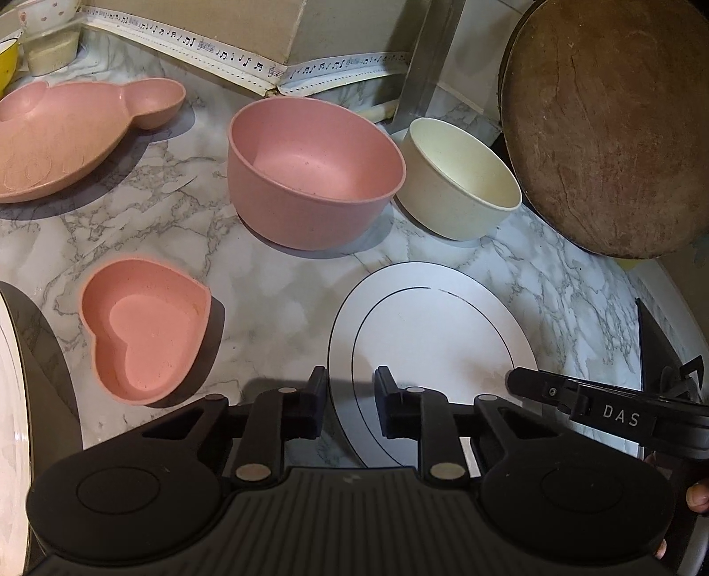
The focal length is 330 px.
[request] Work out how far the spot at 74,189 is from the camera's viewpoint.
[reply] roughly 6.7 inches
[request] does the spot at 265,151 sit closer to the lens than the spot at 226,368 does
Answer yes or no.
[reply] no
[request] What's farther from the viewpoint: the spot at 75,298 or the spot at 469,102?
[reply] the spot at 469,102
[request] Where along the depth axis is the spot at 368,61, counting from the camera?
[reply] roughly 11.1 inches
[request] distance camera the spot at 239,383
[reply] roughly 6.1 inches
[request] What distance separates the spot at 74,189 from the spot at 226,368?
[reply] roughly 7.1 inches
